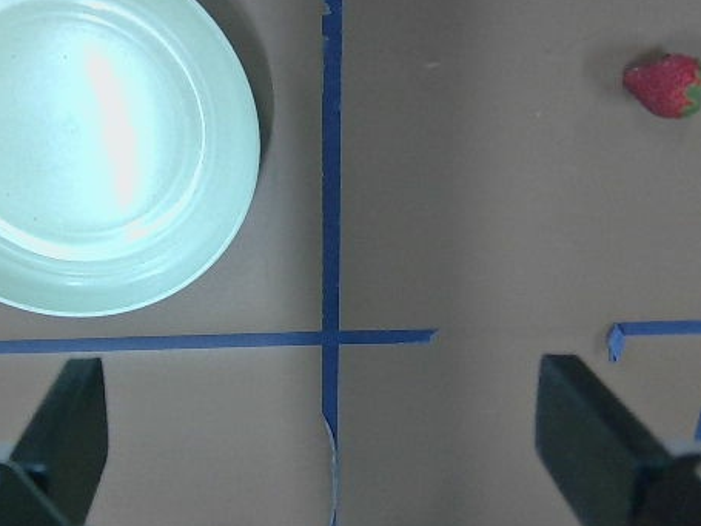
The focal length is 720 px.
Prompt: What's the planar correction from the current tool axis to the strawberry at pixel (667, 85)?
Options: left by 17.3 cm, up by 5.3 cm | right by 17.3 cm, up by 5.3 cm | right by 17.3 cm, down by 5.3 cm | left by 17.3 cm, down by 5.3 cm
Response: right by 17.3 cm, up by 5.3 cm

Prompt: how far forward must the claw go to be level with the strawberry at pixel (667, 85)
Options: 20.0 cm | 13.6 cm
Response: 20.0 cm

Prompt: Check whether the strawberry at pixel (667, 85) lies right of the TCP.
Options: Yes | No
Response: Yes

